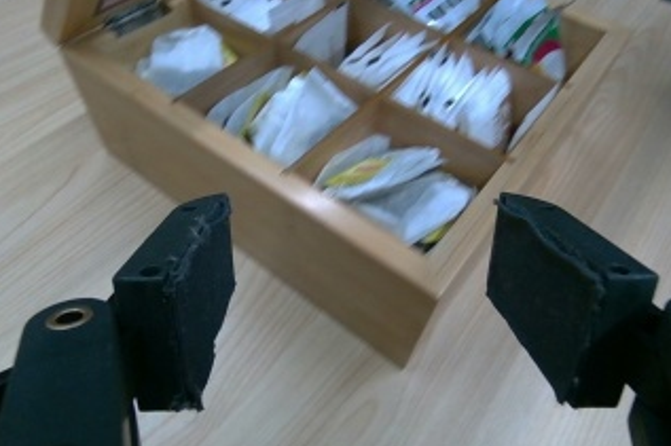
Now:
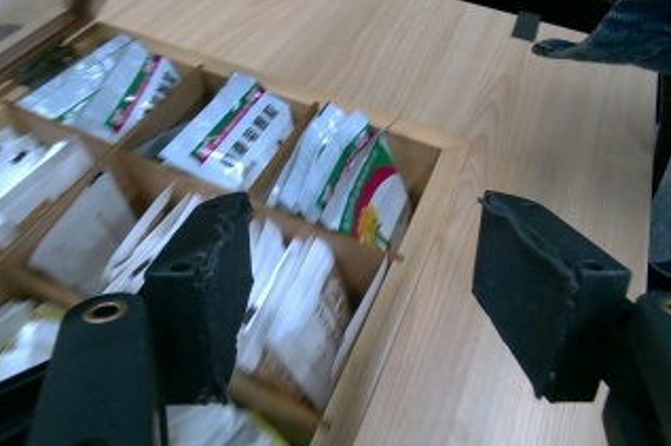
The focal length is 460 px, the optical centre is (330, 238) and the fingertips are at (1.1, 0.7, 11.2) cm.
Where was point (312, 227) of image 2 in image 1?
[499, 60]
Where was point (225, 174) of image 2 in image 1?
[429, 24]
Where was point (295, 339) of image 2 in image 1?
[480, 126]
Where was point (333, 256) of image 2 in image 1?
[510, 86]
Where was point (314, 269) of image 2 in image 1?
[497, 88]
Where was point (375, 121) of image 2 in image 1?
[553, 4]
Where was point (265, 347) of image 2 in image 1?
[462, 121]
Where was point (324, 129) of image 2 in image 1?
[511, 5]
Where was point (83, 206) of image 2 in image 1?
[322, 28]
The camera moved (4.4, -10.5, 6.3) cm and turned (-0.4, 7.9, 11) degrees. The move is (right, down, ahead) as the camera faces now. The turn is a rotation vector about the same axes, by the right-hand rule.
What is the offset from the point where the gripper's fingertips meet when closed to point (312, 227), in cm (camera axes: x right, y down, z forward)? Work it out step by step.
Match in image 1: (499, 60)
Lens distortion: small
With the camera's turn undone = (499, 60) rotated by (0.4, -7.9, -11) degrees = (395, 40)
Shift in y = 40 - 227 = -187 px
Pixels from centre = 40 - 238 = -198 px
Depth = (focal length * move down - pixels from centre * move ahead) / shift = (460 * (-10.5) - (-198) * 6.3) / (-187) = (-4830 - (-1247.4)) / (-187) = -3582.6 / (-187) = 19.2 cm
Right of the camera = (x - centre x) * depth / focal length = (312 - 330) * 19.2 / 460 = -0.8 cm
Down from the camera = (y - centre y) * depth / focal length = (227 - 238) * 19.2 / 460 = -0.5 cm
Offset = (right, down, depth) - fingertips = (-0.8, -0.5, 19.2) - (1.1, 0.7, 11.2) = (-1.9, -1.2, 8.0) cm
Would the fingertips close on that exact spot? no
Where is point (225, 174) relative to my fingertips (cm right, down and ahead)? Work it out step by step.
Match in image 1: (429, 24)
Lens distortion: small
With the camera's turn undone = (429, 24) rotated by (0.4, -7.9, -11) degrees = (323, 14)
Shift in y = 14 - 174 = -160 px
Pixels from centre = 14 - 238 = -224 px
Depth = (focal length * move down - pixels from centre * move ahead) / shift = (460 * (-10.5) - (-224) * 6.3) / (-160) = (-4830 - (-1411.2)) / (-160) = -3418.8 / (-160) = 21.4 cm
Right of the camera = (x - centre x) * depth / focal length = (225 - 330) * 21.4 / 460 = -4.9 cm
Down from the camera = (y - centre y) * depth / focal length = (174 - 238) * 21.4 / 460 = -3.0 cm
Offset = (right, down, depth) - fingertips = (-4.9, -3.0, 21.4) - (1.1, 0.7, 11.2) = (-6.0, -3.7, 10.2) cm
Would the fingertips close on that exact spot? no
